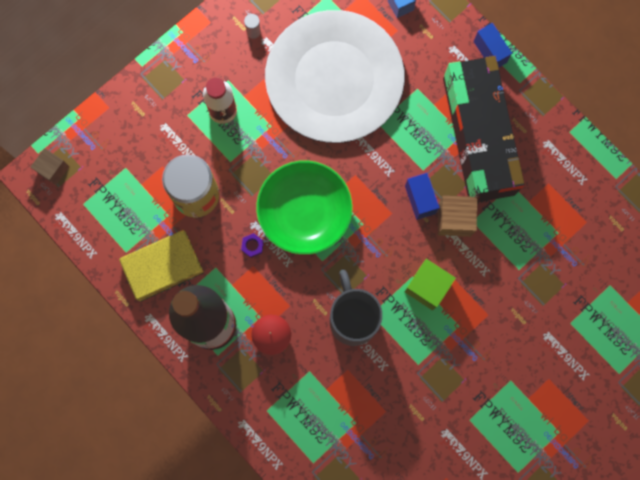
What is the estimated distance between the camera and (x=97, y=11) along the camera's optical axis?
2.034 m

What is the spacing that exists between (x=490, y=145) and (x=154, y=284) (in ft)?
1.831

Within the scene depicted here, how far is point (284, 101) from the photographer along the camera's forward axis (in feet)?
4.811

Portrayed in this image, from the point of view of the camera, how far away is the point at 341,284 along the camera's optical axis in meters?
1.398

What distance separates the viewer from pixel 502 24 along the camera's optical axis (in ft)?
7.987

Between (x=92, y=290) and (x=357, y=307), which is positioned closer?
(x=357, y=307)

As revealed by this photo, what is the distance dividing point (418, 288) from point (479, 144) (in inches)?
9.48

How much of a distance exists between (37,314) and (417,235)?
1.226 metres

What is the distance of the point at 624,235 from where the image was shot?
144.2 cm

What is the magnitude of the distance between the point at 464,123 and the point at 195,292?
50.1cm

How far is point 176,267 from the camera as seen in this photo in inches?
55.24

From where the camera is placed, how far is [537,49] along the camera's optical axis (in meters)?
2.422

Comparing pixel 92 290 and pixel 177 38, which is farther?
pixel 92 290

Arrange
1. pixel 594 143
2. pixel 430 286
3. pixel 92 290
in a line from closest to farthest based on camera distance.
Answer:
pixel 430 286, pixel 594 143, pixel 92 290

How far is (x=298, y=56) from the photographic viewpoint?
1489 millimetres

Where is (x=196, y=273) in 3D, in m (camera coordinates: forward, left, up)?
(1.404, 0.191, -0.052)

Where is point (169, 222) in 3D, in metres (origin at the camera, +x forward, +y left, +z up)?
(1.443, 0.239, 0.028)
